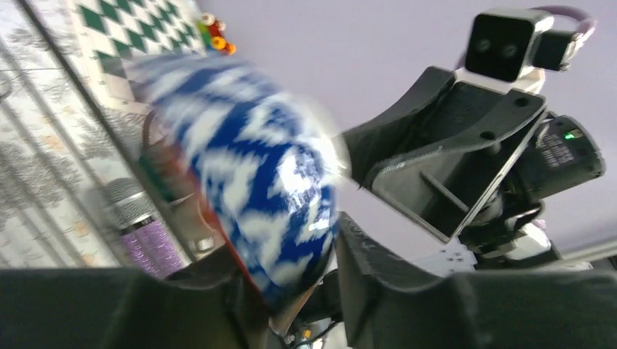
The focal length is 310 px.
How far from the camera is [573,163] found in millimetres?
232

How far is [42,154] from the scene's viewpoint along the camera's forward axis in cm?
31.1

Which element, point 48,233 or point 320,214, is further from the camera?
point 48,233

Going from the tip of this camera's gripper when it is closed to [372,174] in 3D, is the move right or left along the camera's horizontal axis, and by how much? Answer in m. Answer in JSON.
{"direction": "right", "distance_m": 0.032}

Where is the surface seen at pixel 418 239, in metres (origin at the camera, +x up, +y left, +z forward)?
(-0.171, -0.300, 0.862)

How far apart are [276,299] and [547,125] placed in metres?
0.256

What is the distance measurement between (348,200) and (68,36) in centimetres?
68.5

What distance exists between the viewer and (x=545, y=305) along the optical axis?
31 millimetres

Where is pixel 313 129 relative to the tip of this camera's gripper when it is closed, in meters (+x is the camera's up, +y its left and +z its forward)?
(0.034, -0.003, -0.050)

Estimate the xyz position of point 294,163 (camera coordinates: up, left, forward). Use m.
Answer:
(0.004, 0.004, 0.089)

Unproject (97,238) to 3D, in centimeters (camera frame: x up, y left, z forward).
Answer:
(-6.4, 22.3, 32.6)

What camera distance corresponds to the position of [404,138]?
20.9 cm

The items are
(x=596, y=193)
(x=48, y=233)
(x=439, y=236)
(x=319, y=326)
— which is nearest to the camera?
(x=439, y=236)

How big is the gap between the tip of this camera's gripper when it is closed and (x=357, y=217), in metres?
0.757

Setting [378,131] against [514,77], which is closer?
[378,131]

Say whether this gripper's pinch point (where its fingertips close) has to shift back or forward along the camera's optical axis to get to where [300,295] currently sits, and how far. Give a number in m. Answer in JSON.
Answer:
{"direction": "back", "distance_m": 0.049}

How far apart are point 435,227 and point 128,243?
31.0cm

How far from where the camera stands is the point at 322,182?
9.5 cm

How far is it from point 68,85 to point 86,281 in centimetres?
44.6

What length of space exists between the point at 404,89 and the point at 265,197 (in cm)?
77.1

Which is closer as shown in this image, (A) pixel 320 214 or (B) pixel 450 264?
(A) pixel 320 214

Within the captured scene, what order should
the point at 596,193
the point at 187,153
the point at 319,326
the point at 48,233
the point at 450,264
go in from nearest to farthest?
the point at 187,153, the point at 48,233, the point at 450,264, the point at 319,326, the point at 596,193

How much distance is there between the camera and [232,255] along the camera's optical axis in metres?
0.089

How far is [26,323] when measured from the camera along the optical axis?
31 millimetres

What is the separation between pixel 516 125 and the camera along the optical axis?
0.174m

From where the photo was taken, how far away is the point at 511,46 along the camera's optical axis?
0.681 feet

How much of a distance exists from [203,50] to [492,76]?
67.4 cm
